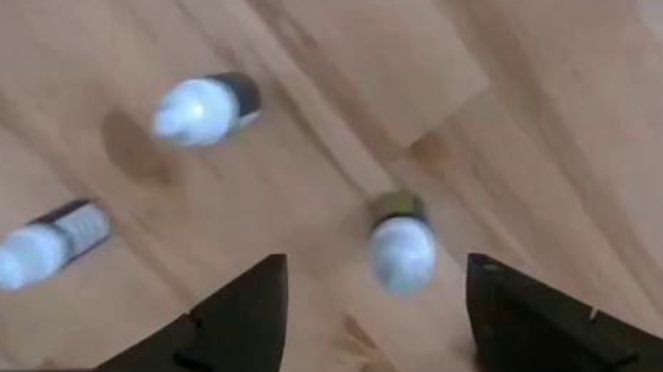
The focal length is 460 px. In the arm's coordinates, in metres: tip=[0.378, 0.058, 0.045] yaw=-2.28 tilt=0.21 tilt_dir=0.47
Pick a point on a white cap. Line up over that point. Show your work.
White cap: at (402, 243)
Going straight down, the gripper lands at: (389, 243)
Error right in the picture ~ 0.004 m
Error up in the picture ~ 0.000 m
Picture right, in the arm's axes = (cos(yaw), sin(yaw)) = (cos(-2.28), sin(-2.28)) = (-0.651, -0.759)
Picture up, in the arm's axes = (-sin(yaw), cos(yaw)) = (0.759, -0.651)
Move = error right * picture right + error up * picture up = 0.004 * (-0.651, -0.759) + 0.000 * (0.759, -0.651) = (-0.003, -0.003) m
Goal = tip + move = (0.378, 0.058) + (-0.003, -0.003) = (0.375, 0.055) m
Length of the move = sqrt((-0.003)**2 + (-0.003)**2) = 0.004 m
Lined up before moving (within 0.02 m)? 0.004 < 0.02, so yes
